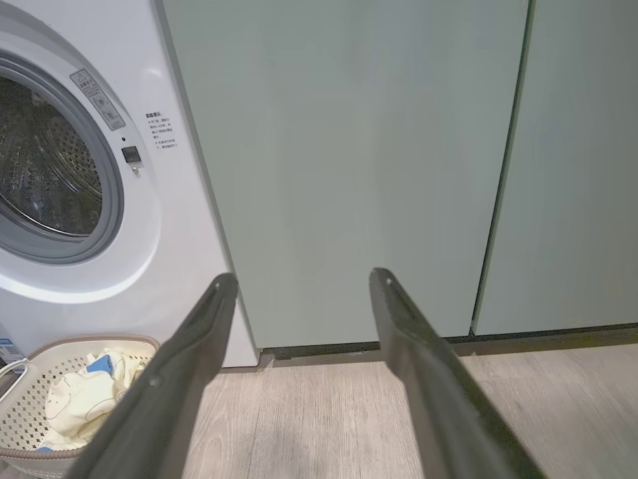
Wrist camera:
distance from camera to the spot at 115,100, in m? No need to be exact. 0.42 meters
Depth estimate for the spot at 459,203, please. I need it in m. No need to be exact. 0.49 meters
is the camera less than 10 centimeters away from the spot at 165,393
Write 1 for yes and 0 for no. 1
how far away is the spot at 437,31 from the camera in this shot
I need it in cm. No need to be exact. 38 centimeters
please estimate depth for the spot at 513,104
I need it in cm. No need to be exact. 42 centimeters
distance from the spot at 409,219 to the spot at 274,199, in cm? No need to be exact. 21 centimeters
